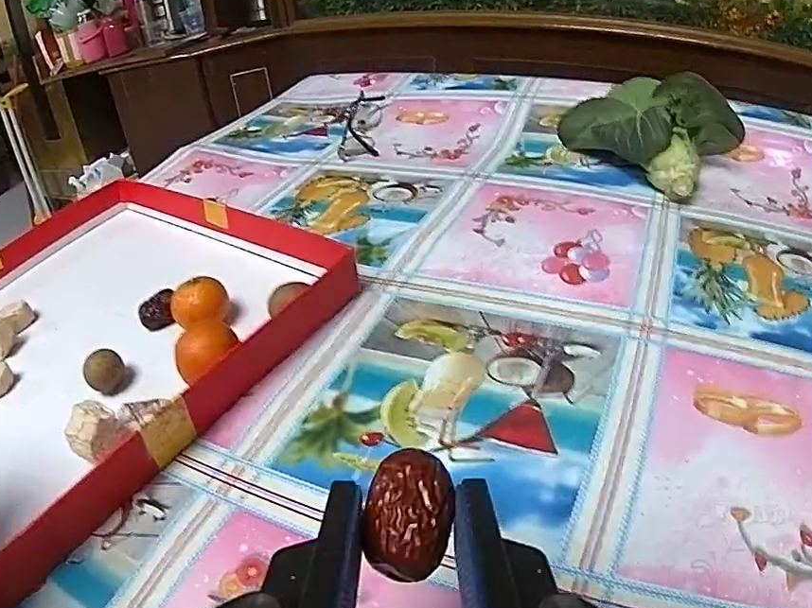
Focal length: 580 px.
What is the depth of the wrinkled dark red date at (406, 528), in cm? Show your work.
Physical size ≈ 2.6 cm
Edges: (399, 581), (417, 449)
Size in the image = √((417 − 399)² + (581 − 449)²) = 133 px
Distance from the camera = focal length × physical size ÷ size in the image = 580 × 2.6 ÷ 133 = 11.3 cm
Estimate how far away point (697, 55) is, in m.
0.94
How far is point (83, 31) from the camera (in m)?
1.42
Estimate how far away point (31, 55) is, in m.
1.56
